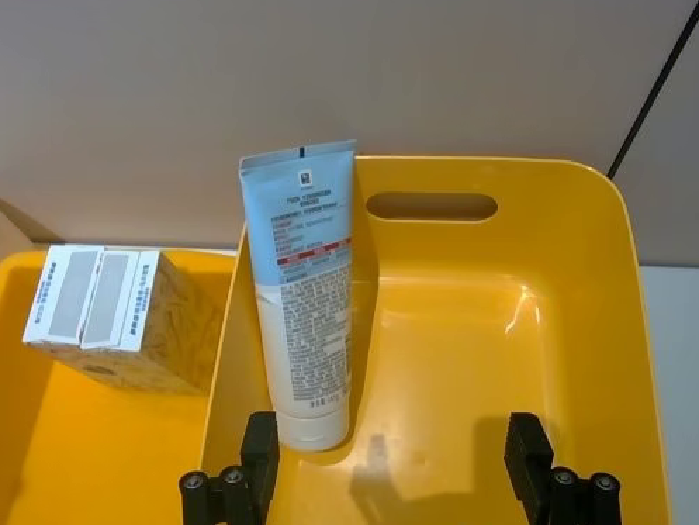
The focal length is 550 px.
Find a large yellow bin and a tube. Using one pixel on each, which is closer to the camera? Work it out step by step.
Large yellow bin: pixel (490, 315), depth ≈ 39.4 cm
Tube: pixel (296, 189), depth ≈ 28.1 cm
Depths: 28.1 < 39.4
Closer to the camera: tube
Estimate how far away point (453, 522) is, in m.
0.346
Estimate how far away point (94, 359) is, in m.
0.314
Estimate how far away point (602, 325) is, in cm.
30.5
